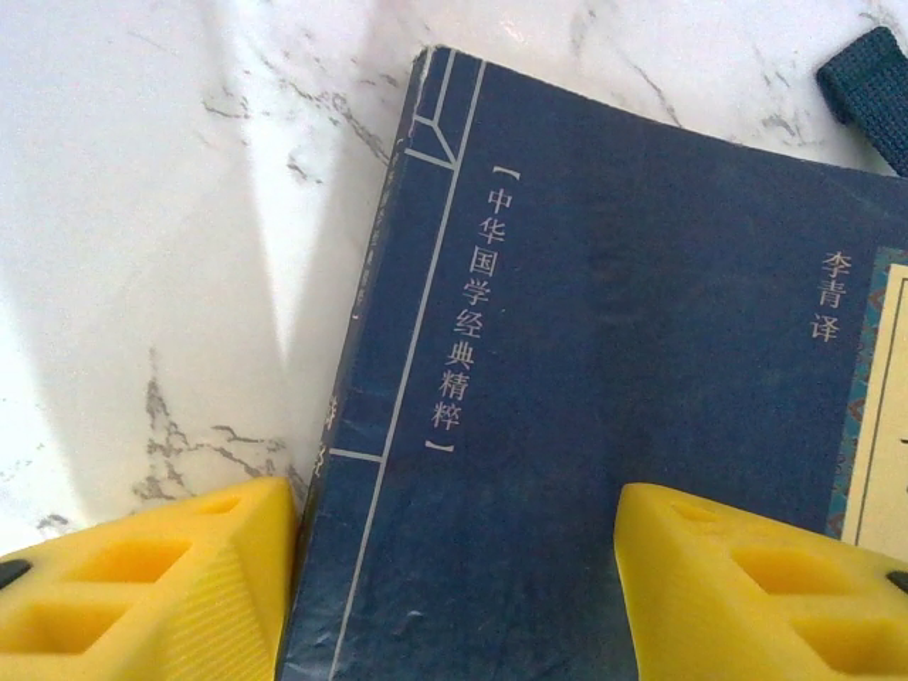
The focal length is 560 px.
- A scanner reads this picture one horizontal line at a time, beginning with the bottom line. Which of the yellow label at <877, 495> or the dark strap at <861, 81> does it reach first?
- the yellow label
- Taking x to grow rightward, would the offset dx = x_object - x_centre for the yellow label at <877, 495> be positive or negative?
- positive
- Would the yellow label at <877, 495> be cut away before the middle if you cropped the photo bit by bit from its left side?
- no
